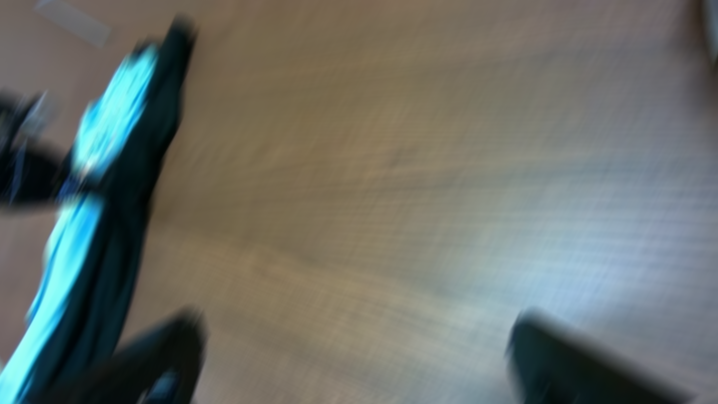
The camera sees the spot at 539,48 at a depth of 31 centimeters.
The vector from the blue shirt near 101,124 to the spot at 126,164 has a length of 21 centimeters.
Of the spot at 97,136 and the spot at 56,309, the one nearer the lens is the spot at 56,309.
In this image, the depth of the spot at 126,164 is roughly 52 centimeters.
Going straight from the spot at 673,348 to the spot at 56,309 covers 68 centimeters.
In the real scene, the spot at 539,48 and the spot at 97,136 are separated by 71 centimeters, point to point.
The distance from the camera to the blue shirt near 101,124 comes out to 66 centimeters.
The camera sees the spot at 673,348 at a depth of 21 centimeters.
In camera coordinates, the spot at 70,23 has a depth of 79 centimeters.
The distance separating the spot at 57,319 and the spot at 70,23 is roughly 66 centimeters.
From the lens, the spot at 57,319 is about 51 centimeters away.
